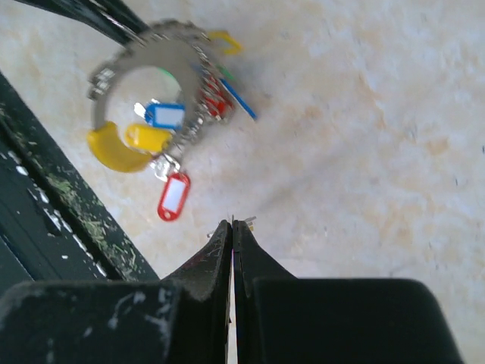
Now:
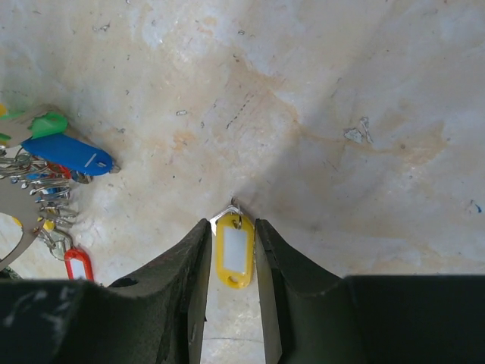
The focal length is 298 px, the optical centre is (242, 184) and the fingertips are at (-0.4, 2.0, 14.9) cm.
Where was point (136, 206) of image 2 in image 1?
[255, 148]
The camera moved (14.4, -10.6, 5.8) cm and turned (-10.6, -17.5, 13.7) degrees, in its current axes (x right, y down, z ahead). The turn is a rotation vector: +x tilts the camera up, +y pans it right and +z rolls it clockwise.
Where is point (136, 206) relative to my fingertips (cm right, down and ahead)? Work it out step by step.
Match in image 1: (255, 148)
Lens distortion: small
Without the rotation = (255, 148) rotated by (10.6, 17.5, -13.7) degrees = (335, 72)
Shift in x = 335 − 136 = 199 px
Pixels from centre = 335 − 242 = 93 px
Depth = (focal length × move right − pixels from centre × move ahead) ÷ shift = (298 × 14.4 − 93 × 5.8) ÷ 199 = (4291.2 − 539.4) ÷ 199 = 3751.8 ÷ 199 = 18.9 cm
Right of the camera = (x − centre x) × depth ÷ focal length = (136 − 242) × 18.9 ÷ 298 = -6.7 cm
Down from the camera = (y − centre y) × depth ÷ focal length = (206 − 184) × 18.9 ÷ 298 = 1.4 cm
From the fingertips = (right, down, depth) − fingertips = (-6.7, 1.4, 18.9) − (-0.4, 2.0, 14.9) = (-6.3, -0.6, 4.0) cm
Between the fingers? no
